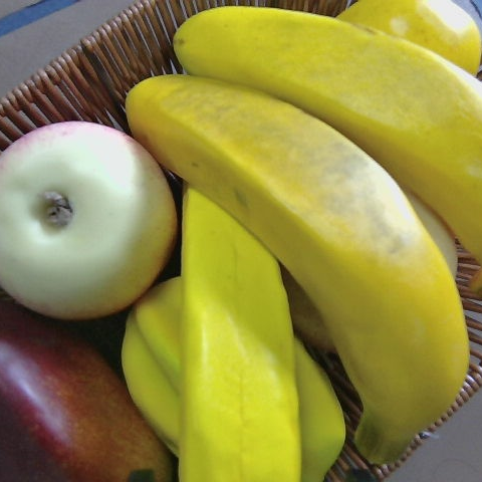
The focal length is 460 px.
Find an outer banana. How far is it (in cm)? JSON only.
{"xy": [318, 201], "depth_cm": 14.0}
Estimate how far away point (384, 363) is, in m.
0.141
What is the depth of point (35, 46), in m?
0.256
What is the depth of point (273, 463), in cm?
13.1
